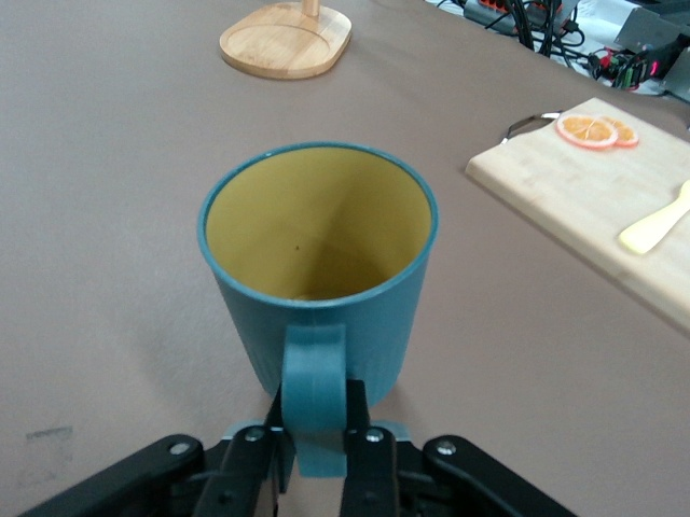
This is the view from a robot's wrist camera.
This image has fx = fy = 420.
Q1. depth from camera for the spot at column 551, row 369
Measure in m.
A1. Roughly 0.258m.

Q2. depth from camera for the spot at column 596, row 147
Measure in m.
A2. Roughly 0.401m.

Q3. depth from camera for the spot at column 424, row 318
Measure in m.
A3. Roughly 0.272m.

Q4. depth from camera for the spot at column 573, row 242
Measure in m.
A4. Roughly 0.328m.

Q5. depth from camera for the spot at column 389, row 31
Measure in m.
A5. Roughly 0.585m.

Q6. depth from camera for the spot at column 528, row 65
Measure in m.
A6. Roughly 0.563m.

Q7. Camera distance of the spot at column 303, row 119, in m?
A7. 0.411m or so.

